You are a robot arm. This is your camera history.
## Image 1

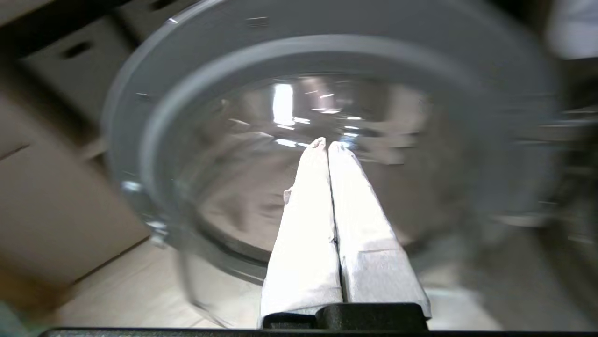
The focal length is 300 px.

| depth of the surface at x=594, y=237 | 0.413m |
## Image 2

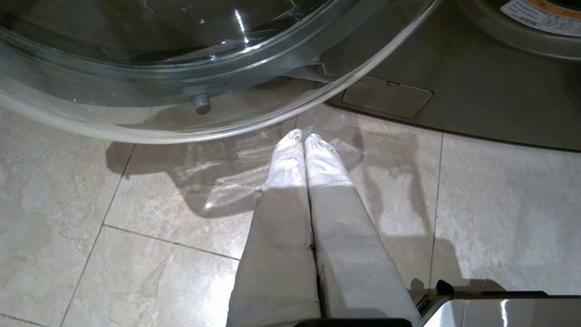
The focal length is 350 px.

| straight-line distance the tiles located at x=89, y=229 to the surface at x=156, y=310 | 0.217m |
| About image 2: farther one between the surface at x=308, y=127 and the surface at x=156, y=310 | the surface at x=308, y=127 |
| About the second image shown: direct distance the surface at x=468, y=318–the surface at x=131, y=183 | 0.651m |
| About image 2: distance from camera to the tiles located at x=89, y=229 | 0.692m |
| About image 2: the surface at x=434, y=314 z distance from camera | 0.447m |
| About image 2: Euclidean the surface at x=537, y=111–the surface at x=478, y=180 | 0.178m |
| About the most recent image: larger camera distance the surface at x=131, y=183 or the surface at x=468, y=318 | the surface at x=131, y=183 |
